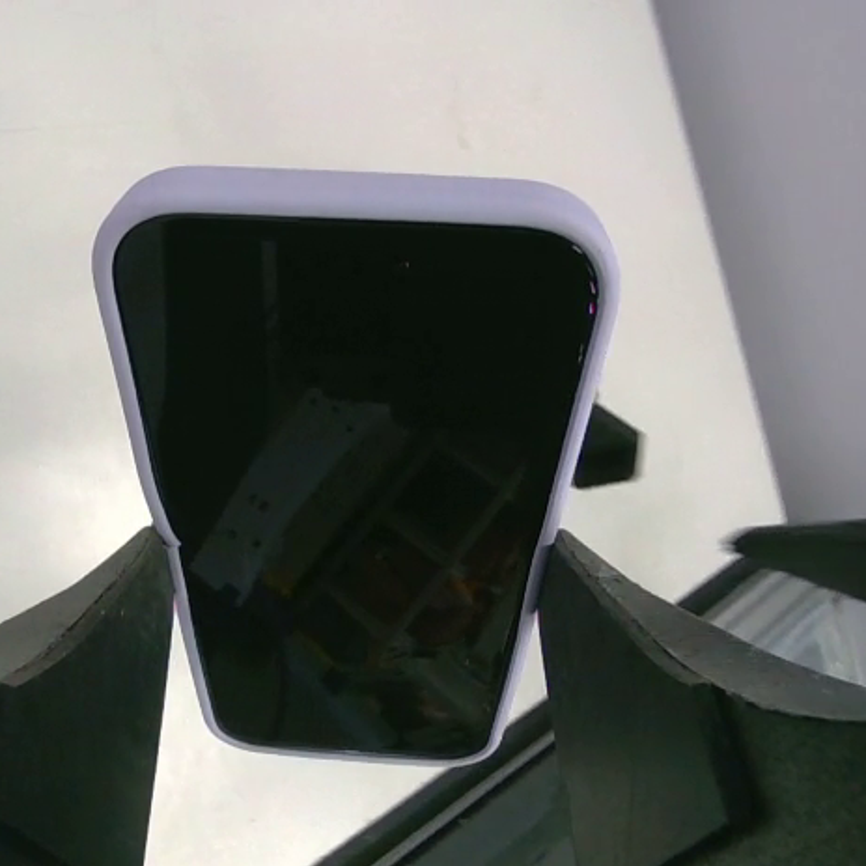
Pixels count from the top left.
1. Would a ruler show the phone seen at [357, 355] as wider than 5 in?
no
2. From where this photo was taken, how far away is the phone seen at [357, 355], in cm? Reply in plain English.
The phone seen at [357, 355] appears at a camera distance of 11.4 cm.
